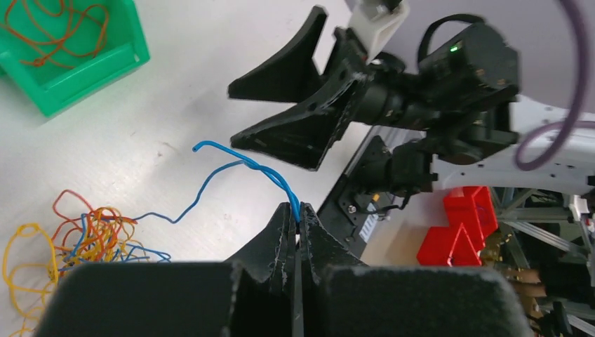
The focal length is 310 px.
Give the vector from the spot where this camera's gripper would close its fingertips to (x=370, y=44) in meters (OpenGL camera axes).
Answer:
(0.055, 0.117, -0.086)

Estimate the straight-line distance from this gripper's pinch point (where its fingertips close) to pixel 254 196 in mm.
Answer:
293

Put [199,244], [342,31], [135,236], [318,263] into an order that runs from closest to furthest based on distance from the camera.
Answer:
[318,263] < [342,31] < [135,236] < [199,244]

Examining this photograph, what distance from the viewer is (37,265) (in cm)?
27.7

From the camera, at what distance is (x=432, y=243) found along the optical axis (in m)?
0.687

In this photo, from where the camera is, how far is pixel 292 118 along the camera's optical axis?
0.240 meters

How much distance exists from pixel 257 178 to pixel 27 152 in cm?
25.2

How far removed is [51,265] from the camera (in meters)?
0.282

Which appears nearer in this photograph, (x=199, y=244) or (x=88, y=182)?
(x=88, y=182)

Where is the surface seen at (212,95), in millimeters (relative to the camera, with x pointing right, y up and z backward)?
(-120, 103, -409)

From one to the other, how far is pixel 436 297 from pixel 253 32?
19.44 inches

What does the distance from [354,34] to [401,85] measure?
0.064m

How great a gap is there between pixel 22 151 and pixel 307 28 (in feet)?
0.941

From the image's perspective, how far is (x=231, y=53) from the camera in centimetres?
43.4

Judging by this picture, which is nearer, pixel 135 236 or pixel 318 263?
pixel 318 263

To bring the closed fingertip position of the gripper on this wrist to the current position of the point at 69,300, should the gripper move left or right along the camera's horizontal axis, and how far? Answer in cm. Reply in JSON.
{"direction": "left", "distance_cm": 2.3}

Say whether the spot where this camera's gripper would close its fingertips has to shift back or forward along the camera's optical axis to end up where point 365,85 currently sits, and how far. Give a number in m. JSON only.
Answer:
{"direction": "forward", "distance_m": 0.069}

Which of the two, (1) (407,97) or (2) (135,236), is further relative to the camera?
(2) (135,236)

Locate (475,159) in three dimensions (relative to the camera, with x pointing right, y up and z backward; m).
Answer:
(0.175, 0.013, -0.306)

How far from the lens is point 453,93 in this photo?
0.835 ft

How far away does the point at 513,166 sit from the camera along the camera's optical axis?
40.2 cm

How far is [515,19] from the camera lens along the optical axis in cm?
54.8

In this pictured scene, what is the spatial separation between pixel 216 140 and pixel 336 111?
22.0cm

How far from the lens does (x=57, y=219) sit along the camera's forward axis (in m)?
0.290

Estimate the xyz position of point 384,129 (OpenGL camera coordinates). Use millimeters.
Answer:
(178, 91, -659)

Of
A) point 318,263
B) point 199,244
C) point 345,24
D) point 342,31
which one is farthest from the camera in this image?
point 345,24

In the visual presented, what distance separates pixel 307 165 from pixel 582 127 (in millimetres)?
290
